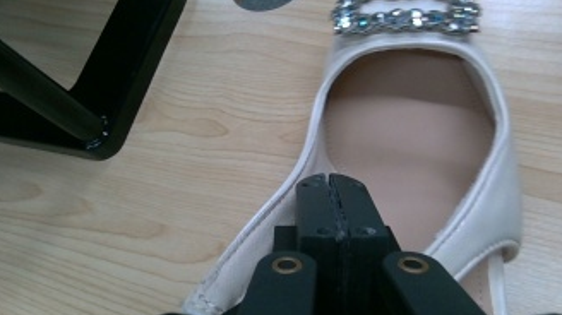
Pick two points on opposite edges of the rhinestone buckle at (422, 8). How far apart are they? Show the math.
True size ≈ 6.3 cm
Edges: (334, 8), (478, 8)
Size in pixels = 478 − 334 = 144 px
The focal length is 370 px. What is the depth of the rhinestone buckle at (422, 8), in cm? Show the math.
Distance = focal length × true size / size in pixels = 370 × 6.3 / 144 = 16.2 cm
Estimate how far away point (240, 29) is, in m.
0.219
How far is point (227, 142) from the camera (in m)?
0.193
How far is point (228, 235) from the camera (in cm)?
17.4
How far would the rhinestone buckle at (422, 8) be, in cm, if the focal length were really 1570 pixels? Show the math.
Distance = focal length × true size / size in pixels = 1570 × 6.3 / 144 = 68.7 cm
